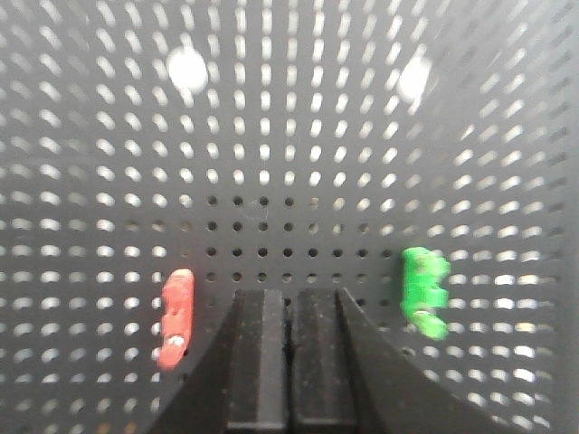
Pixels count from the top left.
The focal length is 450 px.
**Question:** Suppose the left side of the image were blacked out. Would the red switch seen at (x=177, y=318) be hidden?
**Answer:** yes

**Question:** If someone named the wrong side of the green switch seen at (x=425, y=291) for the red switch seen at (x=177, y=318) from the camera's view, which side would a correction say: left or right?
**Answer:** left

